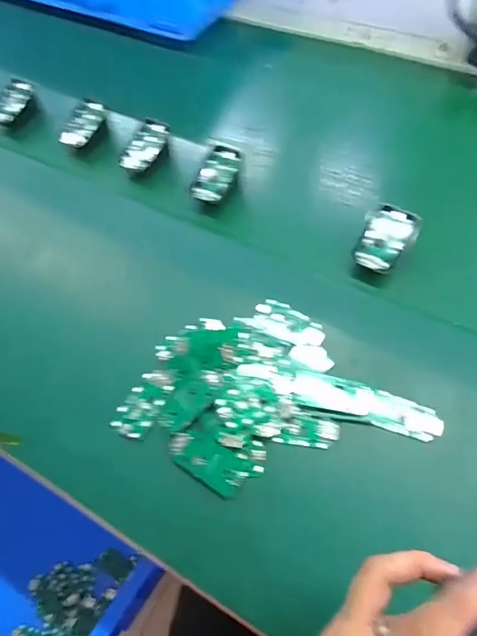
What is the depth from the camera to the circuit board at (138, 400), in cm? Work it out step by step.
Edges: (170, 371), (120, 435)
True span parallel to the image plane ≈ 7.4 cm
Apparent span = √((170 - 120)² + (435 - 371)²) = 81 px
Focal length ≈ 450 px
Depth = focal length · true span / apparent span = 450 · 7.4 / 81 = 41.1 cm
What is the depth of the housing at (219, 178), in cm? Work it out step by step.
Edges: (231, 146), (203, 203)
True span parallel to the image plane ≈ 7.5 cm
Apparent span = √((231 - 203)² + (203 - 146)²) = 64 px
Depth = focal length · true span / apparent span = 450 · 7.5 / 64 = 52.7 cm
